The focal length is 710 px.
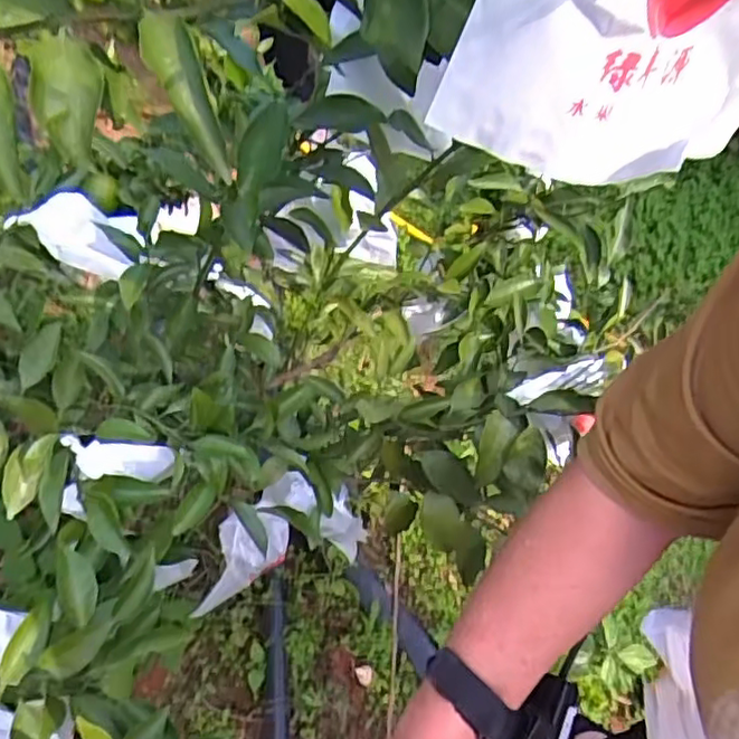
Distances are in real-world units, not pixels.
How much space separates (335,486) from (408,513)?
3.20 inches

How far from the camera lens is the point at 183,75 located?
1.280 ft

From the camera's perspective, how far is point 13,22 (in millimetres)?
428

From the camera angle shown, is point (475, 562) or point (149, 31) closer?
point (149, 31)

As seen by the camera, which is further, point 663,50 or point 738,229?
point 738,229

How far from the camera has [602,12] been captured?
0.266m

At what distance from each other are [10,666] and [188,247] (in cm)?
41.2

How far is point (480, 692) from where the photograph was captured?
413 millimetres

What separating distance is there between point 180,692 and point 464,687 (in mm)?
921

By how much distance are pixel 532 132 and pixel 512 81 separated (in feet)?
0.084

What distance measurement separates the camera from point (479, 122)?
0.309 m

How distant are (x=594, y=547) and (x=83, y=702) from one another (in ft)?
1.512

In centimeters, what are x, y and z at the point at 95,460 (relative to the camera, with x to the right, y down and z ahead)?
(-27.4, 9.0, 71.4)

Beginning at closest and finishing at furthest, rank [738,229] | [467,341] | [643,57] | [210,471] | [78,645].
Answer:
[643,57]
[78,645]
[210,471]
[467,341]
[738,229]

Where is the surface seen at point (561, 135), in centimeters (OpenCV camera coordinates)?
(8.3, -10.1, 30.7)

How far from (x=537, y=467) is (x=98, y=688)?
17.60 inches

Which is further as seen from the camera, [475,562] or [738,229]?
[738,229]

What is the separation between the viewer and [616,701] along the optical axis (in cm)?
118.6

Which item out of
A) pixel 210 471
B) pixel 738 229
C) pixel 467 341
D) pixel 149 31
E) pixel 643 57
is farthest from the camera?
pixel 738 229

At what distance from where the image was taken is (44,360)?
2.308ft

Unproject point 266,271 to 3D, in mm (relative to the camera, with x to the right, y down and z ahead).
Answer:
(-111, -106, 767)

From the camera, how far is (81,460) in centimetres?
71.2

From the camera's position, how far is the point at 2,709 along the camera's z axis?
648 millimetres
